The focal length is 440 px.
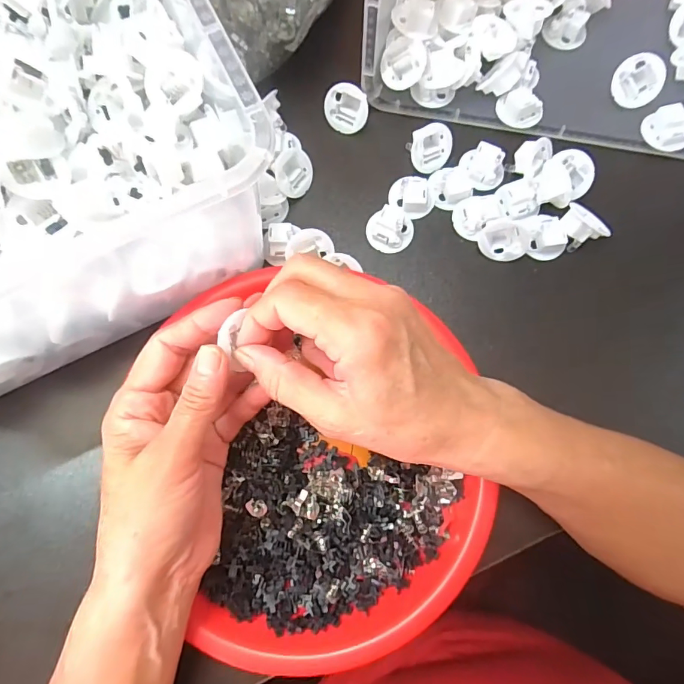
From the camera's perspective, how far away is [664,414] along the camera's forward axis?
1.204ft

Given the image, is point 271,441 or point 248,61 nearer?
point 271,441

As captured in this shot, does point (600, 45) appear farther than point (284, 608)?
Yes

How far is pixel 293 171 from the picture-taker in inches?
12.61

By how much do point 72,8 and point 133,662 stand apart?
36.1 cm

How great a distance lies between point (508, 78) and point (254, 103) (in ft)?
0.737

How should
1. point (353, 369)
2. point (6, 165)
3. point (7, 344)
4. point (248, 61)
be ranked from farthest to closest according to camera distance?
1. point (248, 61)
2. point (7, 344)
3. point (6, 165)
4. point (353, 369)

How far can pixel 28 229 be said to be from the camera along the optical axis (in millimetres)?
236

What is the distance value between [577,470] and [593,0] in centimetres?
35.0

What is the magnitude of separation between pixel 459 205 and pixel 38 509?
13.74 inches

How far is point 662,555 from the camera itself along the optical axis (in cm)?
22.5

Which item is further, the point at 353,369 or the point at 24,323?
the point at 24,323

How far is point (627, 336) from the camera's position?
398 millimetres

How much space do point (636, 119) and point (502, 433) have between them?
27.4cm

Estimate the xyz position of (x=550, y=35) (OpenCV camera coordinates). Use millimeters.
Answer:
(162, -238, 341)

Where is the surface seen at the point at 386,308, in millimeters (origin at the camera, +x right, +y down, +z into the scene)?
(19, -14, 188)

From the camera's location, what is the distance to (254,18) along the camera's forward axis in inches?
12.09

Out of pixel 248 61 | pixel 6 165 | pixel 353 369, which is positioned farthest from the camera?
pixel 248 61

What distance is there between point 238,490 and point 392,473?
0.094m

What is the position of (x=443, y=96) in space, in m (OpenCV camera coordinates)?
(0.075, -0.182, 0.326)

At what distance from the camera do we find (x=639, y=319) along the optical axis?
389 mm

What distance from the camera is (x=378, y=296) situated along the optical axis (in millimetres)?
193

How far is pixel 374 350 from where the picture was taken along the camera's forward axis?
0.181m
